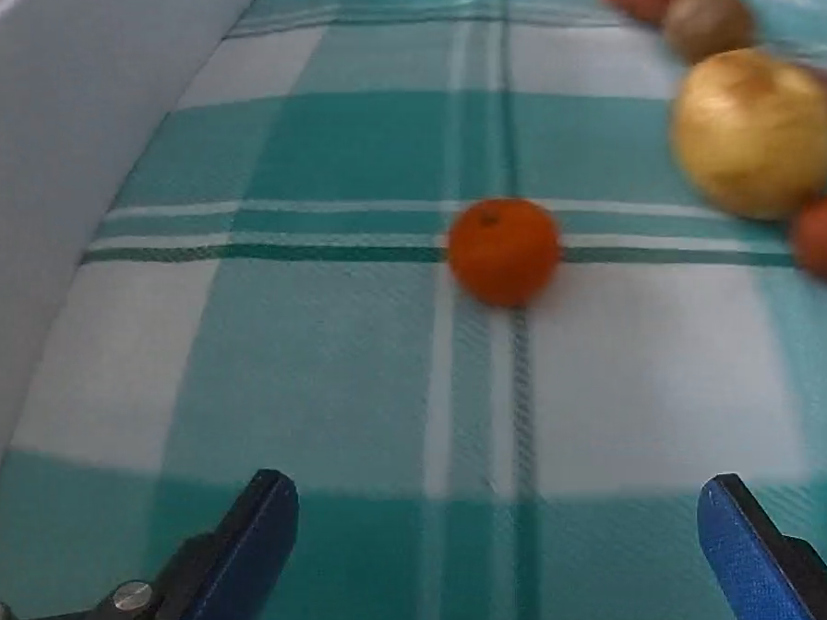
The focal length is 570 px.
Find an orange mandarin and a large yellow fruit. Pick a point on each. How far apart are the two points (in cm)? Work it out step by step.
Orange mandarin: at (504, 251), depth: about 15.4 cm
Large yellow fruit: at (758, 134), depth: about 16.1 cm
Difference across the image: about 9.1 cm
Depth difference = 16.1 - 15.4 = 0.7 cm
Total distance = sqrt(difference across the image^2 + depth difference^2) = sqrt(9.1^2 + 0.7^2) = 9.1 cm
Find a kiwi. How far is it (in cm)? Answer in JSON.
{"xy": [707, 23], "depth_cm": 23.1}
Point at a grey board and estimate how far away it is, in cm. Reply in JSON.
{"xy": [41, 101], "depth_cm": 14.0}
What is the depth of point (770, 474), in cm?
13.8
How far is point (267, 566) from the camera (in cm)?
9.2
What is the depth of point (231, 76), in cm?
25.0
